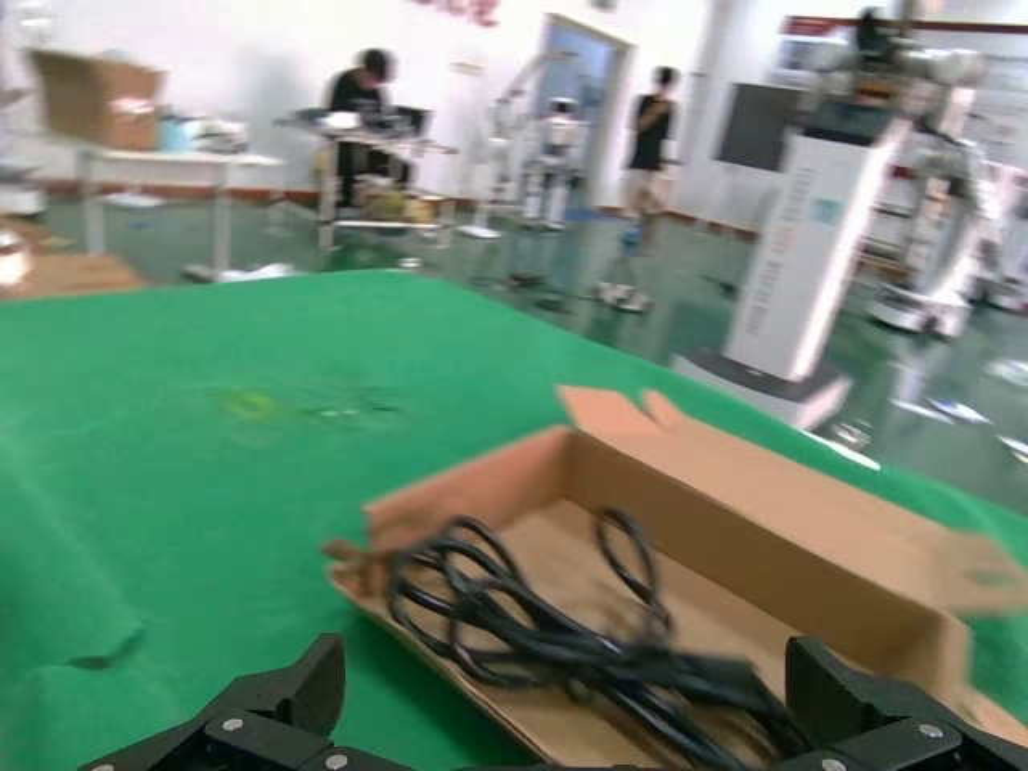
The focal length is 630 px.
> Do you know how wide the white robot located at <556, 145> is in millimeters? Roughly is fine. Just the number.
530
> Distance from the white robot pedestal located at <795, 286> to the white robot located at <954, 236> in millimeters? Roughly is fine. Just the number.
3453
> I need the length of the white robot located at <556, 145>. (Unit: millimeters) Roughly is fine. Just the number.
1209
